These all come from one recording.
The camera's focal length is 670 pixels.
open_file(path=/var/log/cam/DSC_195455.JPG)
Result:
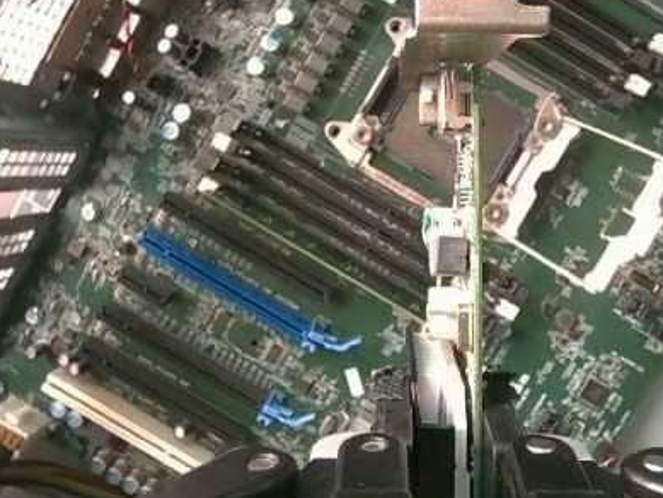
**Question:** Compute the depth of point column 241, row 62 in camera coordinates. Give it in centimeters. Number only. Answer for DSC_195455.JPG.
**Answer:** 31.5

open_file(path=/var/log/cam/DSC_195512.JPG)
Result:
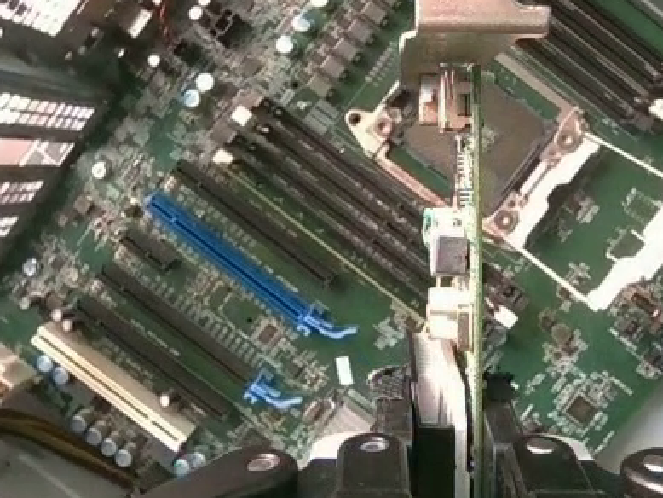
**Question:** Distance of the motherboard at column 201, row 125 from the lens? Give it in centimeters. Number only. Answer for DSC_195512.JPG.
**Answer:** 32.1

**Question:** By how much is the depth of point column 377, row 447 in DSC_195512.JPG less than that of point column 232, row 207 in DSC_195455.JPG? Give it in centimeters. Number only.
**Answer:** 17.9

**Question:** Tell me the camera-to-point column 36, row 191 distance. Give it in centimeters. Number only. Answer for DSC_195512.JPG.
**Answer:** 32.2

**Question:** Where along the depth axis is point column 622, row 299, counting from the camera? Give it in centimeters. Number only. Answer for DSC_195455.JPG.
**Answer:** 30.4

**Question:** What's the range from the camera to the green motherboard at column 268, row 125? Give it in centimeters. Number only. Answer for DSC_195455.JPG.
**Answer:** 31.6

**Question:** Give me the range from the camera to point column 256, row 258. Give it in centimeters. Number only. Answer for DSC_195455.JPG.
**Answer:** 32.1

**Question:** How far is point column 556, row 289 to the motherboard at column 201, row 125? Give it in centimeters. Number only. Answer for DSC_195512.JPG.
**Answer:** 18.4

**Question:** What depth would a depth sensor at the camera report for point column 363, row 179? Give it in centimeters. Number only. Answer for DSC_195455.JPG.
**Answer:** 31.3

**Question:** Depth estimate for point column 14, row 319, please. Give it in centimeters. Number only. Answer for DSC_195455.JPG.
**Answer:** 34.6

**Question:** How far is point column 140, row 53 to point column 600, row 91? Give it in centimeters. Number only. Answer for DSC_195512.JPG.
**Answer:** 21.4

